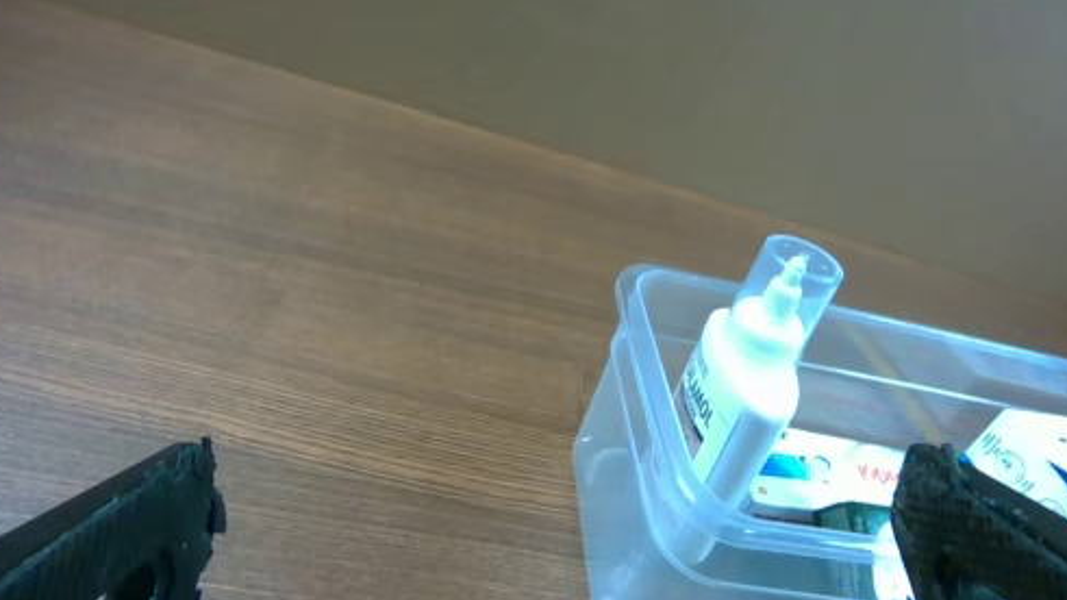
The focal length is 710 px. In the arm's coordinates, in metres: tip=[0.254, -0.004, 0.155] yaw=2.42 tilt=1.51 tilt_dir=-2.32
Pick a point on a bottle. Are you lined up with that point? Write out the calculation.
Bottle: pixel (739, 381)
Where the gripper would land if lowered straight down: below the image
Gap right in the image ≈ 0.091 m
Gap up in the image ≈ 0.122 m
Image right, in the arm's axes = (cos(yaw), sin(yaw)) = (cos(2.42), sin(2.42)) = (-0.751, 0.661)
Image up, in the arm's axes = (-sin(yaw), cos(yaw)) = (-0.661, -0.751)
Move = gap right × image right + gap up × image up = 0.091 × (-0.751, 0.661) + 0.122 × (-0.661, -0.751) = (-0.149, -0.031) m
Goal = tip + move = (0.254, -0.004) + (-0.149, -0.031) = (0.105, -0.035) m
Length of the move = √((-0.149)² + (-0.031)²) = 0.152 m
Lined up (within 0.02 m)? 0.152 ≥ 0.02, so no
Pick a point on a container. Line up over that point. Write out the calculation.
Container: pixel (909, 383)
Where the gripper would land if lowered straight down: below the image
Gap right in the image ≈ 0.221 m
Gap up in the image ≈ 0.203 m
Image right, in the arm's axes = (cos(yaw), sin(yaw)) = (cos(2.42), sin(2.42)) = (-0.751, 0.661)
Image up, in the arm's axes = (-sin(yaw), cos(yaw)) = (-0.661, -0.751)
Move = gap right × image right + gap up × image up = 0.221 × (-0.751, 0.661) + 0.203 × (-0.661, -0.751) = (-0.300, -0.006) m
Goal = tip + move = (0.254, -0.004) + (-0.300, -0.006) = (-0.046, -0.010) m
Length of the move = √((-0.300)² + (-0.006)²) = 0.300 m
Lined up before moving (within 0.02 m)? 0.300 ≥ 0.02, so no
